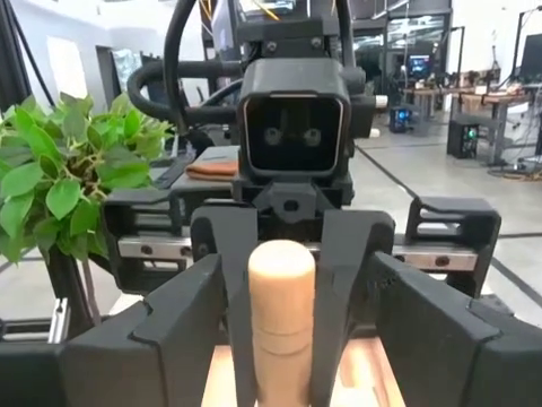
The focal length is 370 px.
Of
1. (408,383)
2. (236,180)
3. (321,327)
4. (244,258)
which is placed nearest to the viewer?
(408,383)

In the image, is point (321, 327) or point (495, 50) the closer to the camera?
point (321, 327)

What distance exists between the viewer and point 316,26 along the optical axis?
197mm

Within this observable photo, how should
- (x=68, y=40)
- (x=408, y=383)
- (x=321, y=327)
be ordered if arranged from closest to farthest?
(x=408, y=383) → (x=321, y=327) → (x=68, y=40)

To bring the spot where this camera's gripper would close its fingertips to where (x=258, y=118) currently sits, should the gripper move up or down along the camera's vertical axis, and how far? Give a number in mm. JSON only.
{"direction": "up", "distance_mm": 56}

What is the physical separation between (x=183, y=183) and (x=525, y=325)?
1.049m

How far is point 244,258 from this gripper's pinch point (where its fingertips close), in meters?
0.036

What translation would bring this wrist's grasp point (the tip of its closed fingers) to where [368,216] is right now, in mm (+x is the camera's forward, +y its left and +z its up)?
(41, -32, 14)

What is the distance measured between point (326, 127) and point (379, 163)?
5215 mm

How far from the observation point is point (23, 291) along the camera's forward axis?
7.935 feet

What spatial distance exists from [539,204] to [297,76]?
409.1cm

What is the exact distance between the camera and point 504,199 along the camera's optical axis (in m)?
3.555

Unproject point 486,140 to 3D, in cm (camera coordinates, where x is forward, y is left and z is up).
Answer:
(495.9, -289.5, 84.4)

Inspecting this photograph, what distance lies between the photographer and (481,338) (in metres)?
0.061

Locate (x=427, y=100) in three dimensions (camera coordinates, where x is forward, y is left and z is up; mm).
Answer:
(6236, -2647, 1750)

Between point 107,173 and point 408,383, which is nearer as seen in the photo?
point 408,383

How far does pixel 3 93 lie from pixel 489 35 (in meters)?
6.195

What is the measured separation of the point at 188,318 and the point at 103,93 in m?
6.006

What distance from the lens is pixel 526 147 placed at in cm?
454.4

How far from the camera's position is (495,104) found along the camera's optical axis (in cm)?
464.6

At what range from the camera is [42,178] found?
31.4 centimetres

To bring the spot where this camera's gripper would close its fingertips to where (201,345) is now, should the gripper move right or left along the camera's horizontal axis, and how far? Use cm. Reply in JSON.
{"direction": "left", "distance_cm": 2.3}

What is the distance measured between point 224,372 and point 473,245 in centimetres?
48.8

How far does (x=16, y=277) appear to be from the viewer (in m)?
2.613

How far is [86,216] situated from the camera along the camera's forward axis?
0.321 metres

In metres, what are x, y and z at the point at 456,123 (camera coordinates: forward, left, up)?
(5.054, -2.547, 1.092)
